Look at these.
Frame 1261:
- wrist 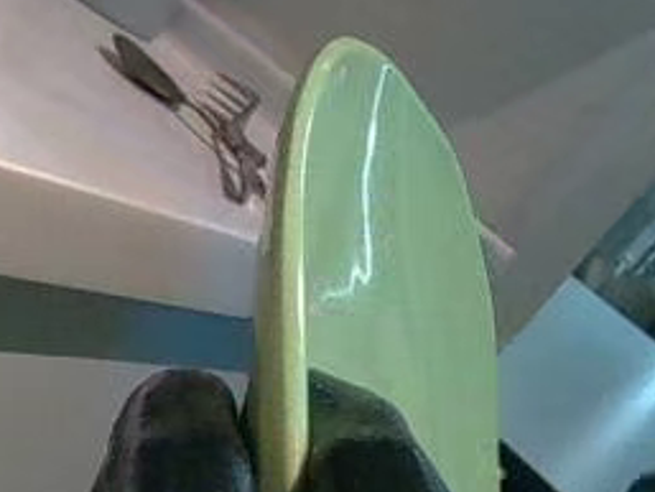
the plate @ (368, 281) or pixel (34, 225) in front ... the plate @ (368, 281)
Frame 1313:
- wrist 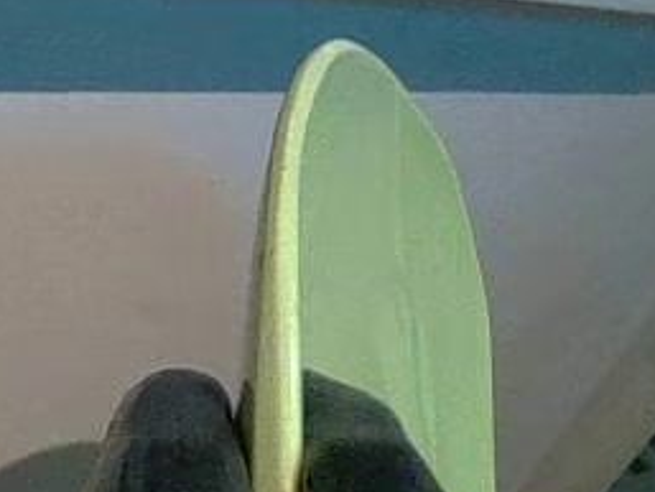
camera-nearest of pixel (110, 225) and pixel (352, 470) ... pixel (352, 470)
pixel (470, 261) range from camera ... 0.251 m
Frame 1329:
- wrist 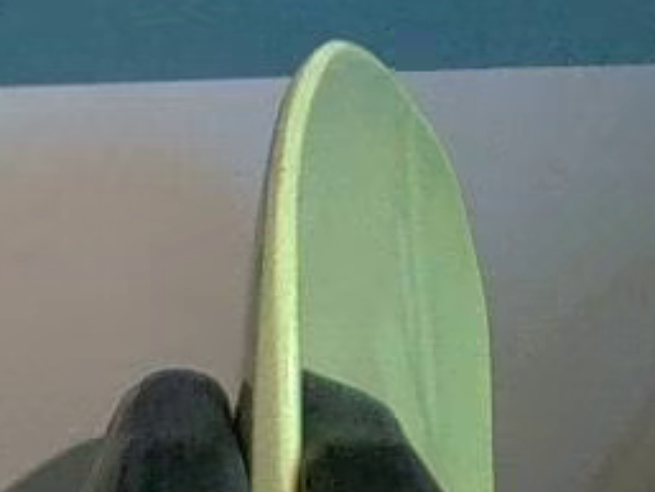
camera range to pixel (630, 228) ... 0.495 m
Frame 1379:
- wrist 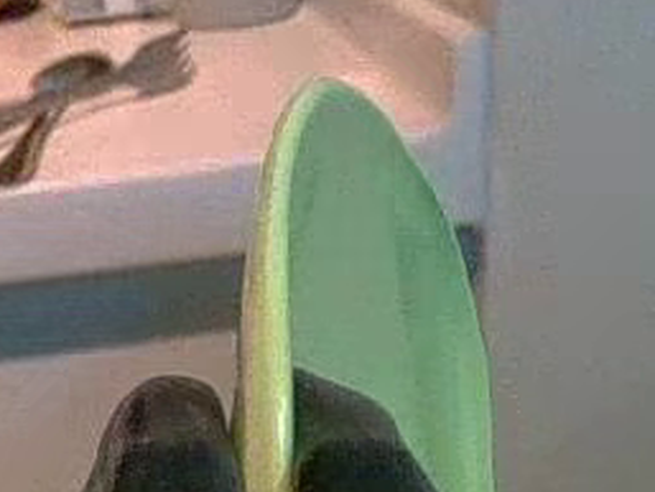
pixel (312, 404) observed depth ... 0.083 m
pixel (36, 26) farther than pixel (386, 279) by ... 0.514 m
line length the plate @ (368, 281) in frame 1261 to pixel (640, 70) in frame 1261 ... 0.431 m
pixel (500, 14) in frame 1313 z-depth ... 0.360 m
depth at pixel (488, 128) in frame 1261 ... 0.620 m
